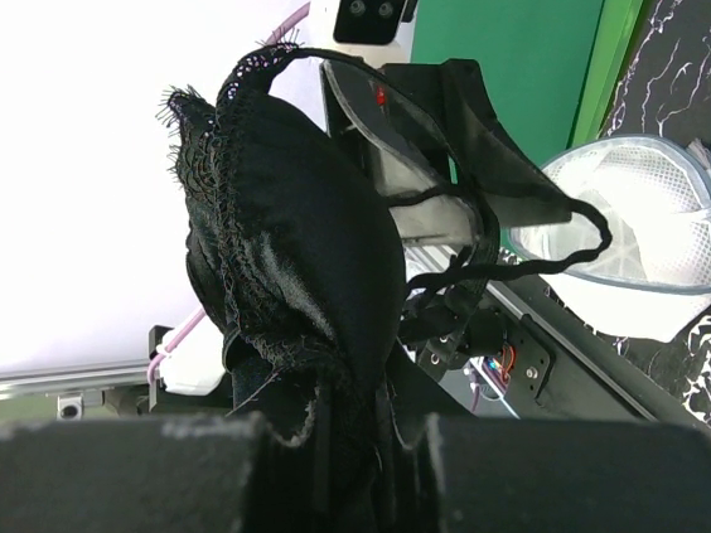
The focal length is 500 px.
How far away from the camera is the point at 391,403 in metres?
0.084

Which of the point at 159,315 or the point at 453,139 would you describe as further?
the point at 159,315

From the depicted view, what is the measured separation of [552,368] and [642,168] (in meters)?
0.255

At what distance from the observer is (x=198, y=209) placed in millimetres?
128

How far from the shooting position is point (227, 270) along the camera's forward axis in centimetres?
11.5

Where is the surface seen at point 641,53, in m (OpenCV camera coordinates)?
(0.270, -0.201, 0.455)

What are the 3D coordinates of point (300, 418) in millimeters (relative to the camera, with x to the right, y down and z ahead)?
(-8, 23, 75)

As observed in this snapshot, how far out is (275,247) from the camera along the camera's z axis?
0.354ft

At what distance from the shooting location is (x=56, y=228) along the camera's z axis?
703mm

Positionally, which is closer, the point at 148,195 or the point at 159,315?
the point at 148,195

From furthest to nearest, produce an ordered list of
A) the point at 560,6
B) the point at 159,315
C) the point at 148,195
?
the point at 159,315 → the point at 148,195 → the point at 560,6

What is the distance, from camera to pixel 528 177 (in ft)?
0.789

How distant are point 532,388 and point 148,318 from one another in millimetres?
603

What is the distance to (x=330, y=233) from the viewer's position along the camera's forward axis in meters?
0.110

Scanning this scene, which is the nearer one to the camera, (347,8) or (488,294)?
(347,8)

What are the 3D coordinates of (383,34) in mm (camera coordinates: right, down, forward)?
(16, -133, 281)

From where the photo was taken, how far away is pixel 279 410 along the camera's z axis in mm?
79

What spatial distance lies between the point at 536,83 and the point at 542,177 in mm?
374

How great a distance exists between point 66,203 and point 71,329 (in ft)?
0.705

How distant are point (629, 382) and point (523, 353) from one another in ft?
0.472

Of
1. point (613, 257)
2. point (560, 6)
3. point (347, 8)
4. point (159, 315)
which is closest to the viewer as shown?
point (347, 8)

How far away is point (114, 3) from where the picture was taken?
0.599 meters

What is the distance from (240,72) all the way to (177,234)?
2.218 ft
